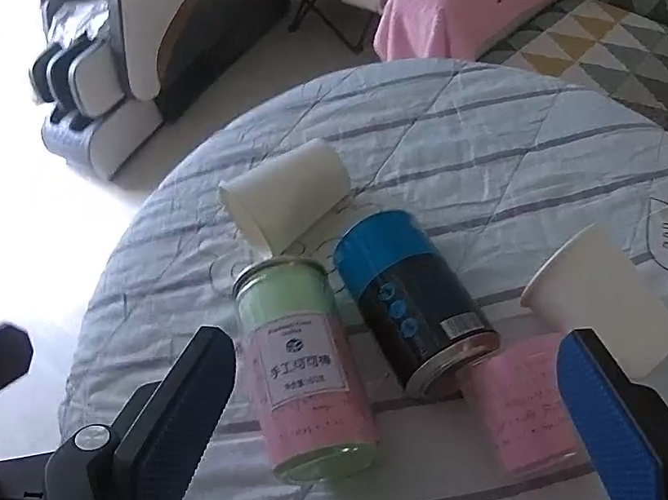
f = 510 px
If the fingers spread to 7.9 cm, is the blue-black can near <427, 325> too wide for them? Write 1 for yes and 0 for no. 0
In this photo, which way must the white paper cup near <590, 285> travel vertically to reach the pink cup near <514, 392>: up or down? Down.
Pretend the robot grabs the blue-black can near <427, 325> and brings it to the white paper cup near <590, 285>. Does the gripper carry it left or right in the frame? Right.
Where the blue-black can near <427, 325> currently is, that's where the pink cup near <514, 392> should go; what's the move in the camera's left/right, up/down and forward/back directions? 4 cm to the left, 3 cm up, 3 cm forward.
